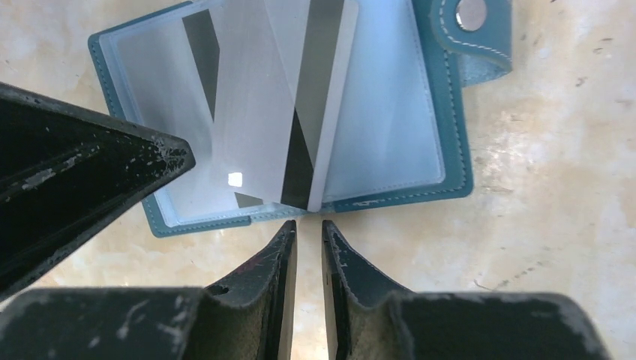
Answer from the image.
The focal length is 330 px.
Point column 527, row 144 is at a depth of 0.128 metres.
Along the camera's viewing axis, point column 600, row 143 is 0.123 metres out.
The distance from the camera to point column 79, row 136 is 0.099 metres.
Point column 592, row 211 sits 0.128 metres from the camera.
In the comparison between point column 423, row 97 and point column 28, row 27, the closer to the camera is point column 423, row 97.
Looking through the camera, point column 562, row 136 is about 0.125 metres away.
